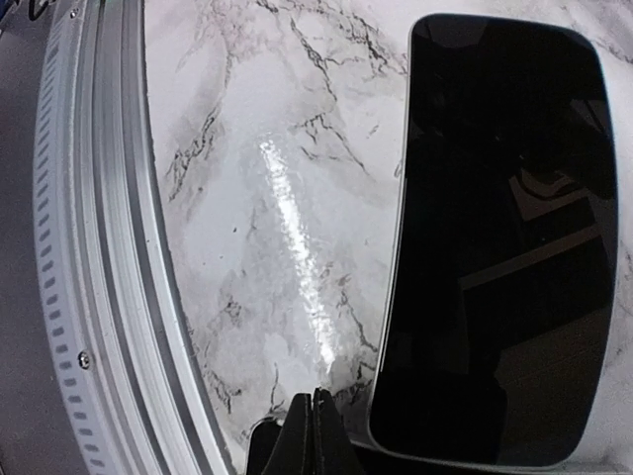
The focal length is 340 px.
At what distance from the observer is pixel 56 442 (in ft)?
0.545

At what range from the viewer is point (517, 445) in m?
0.074

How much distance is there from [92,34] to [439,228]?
10.36 inches

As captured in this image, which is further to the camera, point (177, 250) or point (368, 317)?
point (177, 250)

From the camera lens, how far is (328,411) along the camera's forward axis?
7.9 cm

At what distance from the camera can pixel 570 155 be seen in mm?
80

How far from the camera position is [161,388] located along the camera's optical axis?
0.132m

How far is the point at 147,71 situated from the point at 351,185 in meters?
0.129

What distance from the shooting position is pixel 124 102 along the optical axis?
158 mm

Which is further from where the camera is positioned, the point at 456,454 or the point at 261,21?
the point at 261,21

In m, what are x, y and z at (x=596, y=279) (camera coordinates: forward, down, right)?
(0.073, 0.013, 0.083)

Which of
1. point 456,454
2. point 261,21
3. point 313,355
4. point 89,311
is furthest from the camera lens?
point 89,311

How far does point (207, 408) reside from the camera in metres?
0.122

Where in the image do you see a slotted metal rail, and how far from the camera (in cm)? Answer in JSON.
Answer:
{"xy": [99, 247], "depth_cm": 15.4}

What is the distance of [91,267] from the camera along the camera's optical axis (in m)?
0.155

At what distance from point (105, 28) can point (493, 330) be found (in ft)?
0.911

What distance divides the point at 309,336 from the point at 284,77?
0.316ft

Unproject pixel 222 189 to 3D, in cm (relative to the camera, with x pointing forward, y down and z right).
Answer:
(12.8, -1.8, -3.3)
